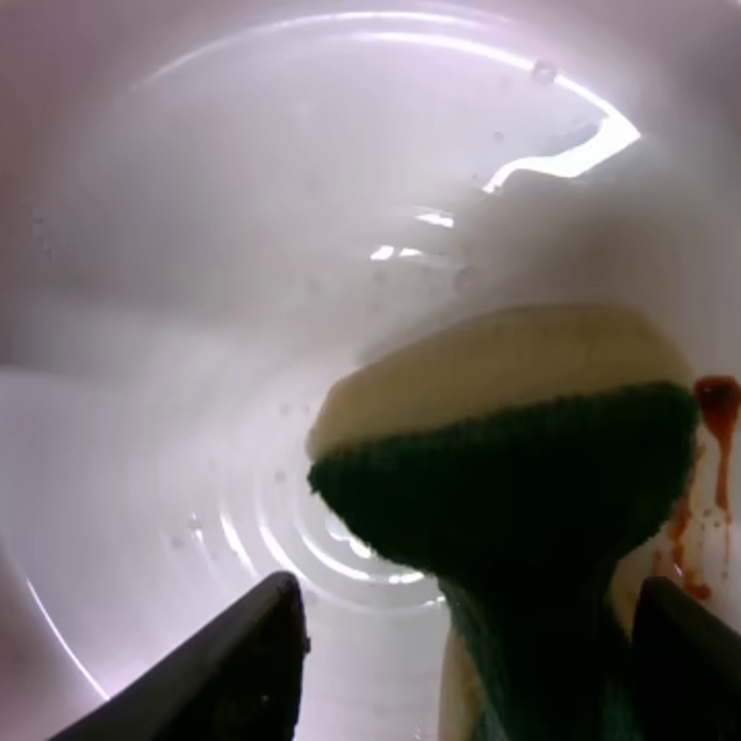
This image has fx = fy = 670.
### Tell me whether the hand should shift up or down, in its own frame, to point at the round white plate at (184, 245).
Up.

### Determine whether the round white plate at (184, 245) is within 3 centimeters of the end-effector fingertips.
Nope.

